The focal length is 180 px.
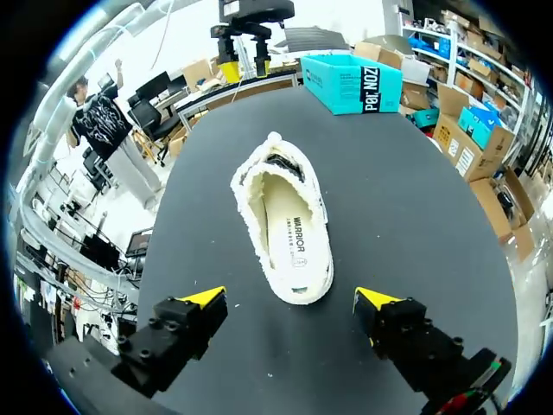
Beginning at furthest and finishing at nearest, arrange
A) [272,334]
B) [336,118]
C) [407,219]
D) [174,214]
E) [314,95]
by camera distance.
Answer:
1. [314,95]
2. [336,118]
3. [174,214]
4. [407,219]
5. [272,334]

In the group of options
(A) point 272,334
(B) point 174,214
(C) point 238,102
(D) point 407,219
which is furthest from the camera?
(C) point 238,102

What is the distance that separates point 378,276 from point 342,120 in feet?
1.267

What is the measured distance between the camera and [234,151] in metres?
0.392

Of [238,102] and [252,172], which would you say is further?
[238,102]

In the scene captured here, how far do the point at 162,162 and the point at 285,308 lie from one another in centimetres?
267.0

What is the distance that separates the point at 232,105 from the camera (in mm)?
607

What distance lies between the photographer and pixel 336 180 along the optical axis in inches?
11.44

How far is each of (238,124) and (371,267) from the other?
1.667 feet

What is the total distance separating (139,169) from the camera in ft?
4.523

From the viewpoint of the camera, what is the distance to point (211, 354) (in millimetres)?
170

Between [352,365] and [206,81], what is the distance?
195.2 cm

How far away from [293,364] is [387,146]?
417mm

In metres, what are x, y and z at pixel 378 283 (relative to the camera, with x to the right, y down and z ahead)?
(0.110, 0.076, 0.193)

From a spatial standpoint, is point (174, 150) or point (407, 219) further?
point (174, 150)

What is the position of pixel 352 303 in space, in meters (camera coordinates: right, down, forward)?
(0.074, 0.095, 0.187)

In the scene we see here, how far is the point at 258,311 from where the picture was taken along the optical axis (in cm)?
19.9

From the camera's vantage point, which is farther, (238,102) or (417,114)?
(417,114)

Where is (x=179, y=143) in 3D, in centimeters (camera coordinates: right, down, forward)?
(-120.1, -85.0, 161.1)

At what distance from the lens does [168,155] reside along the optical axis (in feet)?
6.951

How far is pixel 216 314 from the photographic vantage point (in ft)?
0.290

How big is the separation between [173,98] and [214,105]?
1580 mm

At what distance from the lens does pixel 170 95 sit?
1.977m
